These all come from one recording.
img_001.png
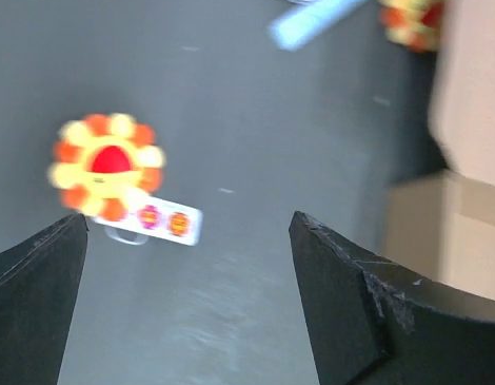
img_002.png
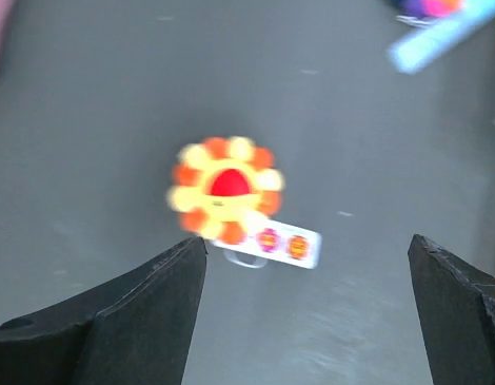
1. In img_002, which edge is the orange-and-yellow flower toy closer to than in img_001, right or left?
right
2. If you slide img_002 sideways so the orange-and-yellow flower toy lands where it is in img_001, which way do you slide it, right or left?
left
